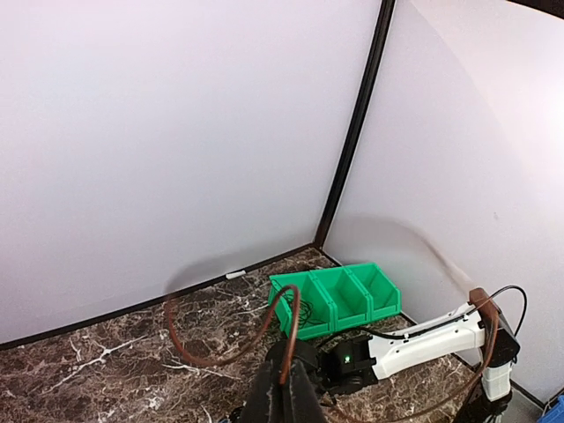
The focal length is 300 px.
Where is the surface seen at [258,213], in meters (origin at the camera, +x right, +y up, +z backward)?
(-0.045, -0.003, -0.847)

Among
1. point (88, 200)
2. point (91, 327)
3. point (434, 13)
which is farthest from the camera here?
point (434, 13)

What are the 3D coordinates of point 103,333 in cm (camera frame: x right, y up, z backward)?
(-39.3, -27.7, -58.0)

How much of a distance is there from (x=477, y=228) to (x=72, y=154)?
94.6 centimetres

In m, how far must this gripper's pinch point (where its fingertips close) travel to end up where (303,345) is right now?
0.38

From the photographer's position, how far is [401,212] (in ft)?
2.85

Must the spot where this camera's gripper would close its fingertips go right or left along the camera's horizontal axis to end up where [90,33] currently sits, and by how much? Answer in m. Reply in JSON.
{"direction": "left", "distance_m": 0.298}

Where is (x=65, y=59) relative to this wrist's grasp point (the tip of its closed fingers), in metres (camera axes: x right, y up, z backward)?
(-0.335, 0.298, -0.266)

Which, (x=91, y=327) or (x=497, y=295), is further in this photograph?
(x=497, y=295)

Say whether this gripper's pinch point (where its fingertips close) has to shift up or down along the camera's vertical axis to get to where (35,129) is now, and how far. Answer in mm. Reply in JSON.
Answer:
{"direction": "up", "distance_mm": 192}

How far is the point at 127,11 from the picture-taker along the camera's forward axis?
0.38 m

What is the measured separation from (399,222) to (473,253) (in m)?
0.25

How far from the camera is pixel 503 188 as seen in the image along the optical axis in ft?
2.02

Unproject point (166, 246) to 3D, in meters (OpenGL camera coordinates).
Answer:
(-0.259, -0.080, -0.688)

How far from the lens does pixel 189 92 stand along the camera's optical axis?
1.778ft

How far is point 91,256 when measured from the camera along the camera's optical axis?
559 mm

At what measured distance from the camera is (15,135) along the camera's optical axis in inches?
14.02

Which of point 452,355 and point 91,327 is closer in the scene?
point 91,327

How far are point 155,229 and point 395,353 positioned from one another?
0.54m

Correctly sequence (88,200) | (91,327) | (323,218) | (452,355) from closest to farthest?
1. (88,200)
2. (91,327)
3. (452,355)
4. (323,218)

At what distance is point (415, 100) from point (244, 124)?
49.3 centimetres

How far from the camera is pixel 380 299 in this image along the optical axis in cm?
87.0

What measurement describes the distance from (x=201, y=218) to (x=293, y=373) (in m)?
0.67

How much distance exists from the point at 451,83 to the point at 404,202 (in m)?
0.38

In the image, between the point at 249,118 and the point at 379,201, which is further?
the point at 379,201

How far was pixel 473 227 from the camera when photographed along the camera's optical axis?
69.7 centimetres

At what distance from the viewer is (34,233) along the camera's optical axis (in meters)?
0.45
